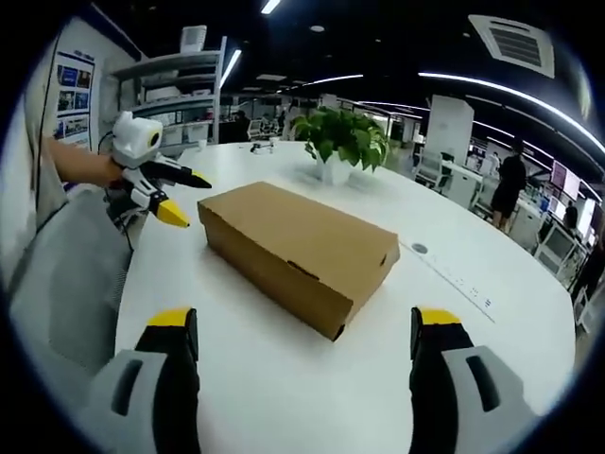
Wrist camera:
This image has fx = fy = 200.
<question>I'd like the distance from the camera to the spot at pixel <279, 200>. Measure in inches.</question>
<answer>13.5 inches.</answer>
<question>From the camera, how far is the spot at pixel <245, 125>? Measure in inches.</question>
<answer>108.8 inches.</answer>
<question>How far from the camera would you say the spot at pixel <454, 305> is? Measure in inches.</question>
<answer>10.0 inches.</answer>
